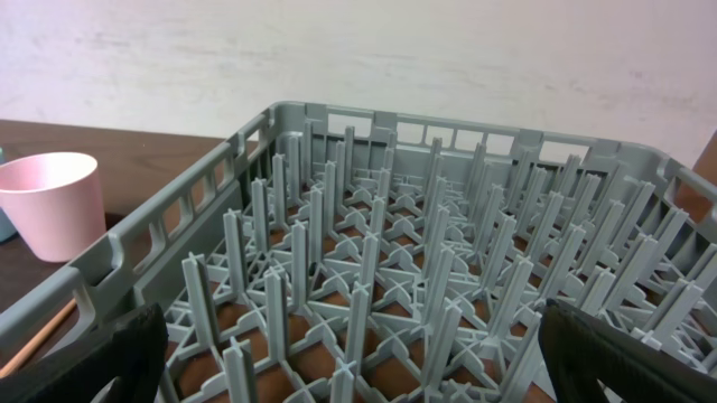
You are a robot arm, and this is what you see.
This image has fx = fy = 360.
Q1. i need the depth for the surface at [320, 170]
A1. About 51.2 cm.

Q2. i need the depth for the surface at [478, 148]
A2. About 47.2 cm.

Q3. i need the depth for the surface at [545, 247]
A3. About 37.3 cm.

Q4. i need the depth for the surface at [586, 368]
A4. About 7.4 cm.

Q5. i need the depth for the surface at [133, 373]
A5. About 7.7 cm.

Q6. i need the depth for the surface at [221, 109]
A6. About 59.4 cm.

